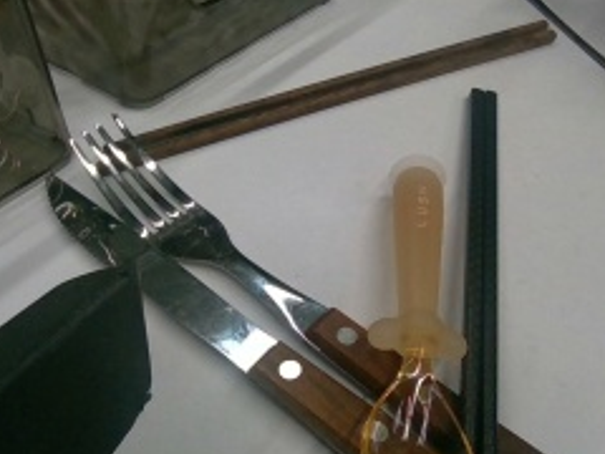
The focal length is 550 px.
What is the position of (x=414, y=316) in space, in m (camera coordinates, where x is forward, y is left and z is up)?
(0.150, -0.032, -0.025)

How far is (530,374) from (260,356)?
0.082 metres

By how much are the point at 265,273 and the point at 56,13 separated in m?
0.140

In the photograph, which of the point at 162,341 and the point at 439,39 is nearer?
the point at 162,341

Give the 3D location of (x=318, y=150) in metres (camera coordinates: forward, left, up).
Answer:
(0.227, -0.007, 0.031)

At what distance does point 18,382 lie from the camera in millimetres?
61

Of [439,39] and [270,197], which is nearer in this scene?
[270,197]

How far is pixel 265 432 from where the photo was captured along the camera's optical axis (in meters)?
0.146

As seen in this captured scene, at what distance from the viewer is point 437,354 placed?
14.5 cm

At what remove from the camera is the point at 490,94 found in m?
0.253

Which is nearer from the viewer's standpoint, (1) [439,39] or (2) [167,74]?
(2) [167,74]

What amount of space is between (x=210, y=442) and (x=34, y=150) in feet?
0.397

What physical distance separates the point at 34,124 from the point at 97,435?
0.149m

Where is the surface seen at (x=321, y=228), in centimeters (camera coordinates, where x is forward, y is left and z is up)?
(19.7, -0.7, -0.1)

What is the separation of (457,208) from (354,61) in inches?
4.16

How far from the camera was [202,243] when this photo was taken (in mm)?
185

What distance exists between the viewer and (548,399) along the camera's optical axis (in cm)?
15.4

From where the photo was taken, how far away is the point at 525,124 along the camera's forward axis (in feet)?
0.810

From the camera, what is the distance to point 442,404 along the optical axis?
0.453ft

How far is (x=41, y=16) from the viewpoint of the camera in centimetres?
23.6

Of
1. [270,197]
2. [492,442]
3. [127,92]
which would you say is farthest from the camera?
[127,92]

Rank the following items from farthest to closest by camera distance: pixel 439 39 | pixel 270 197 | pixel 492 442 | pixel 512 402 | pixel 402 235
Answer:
pixel 439 39
pixel 270 197
pixel 402 235
pixel 512 402
pixel 492 442
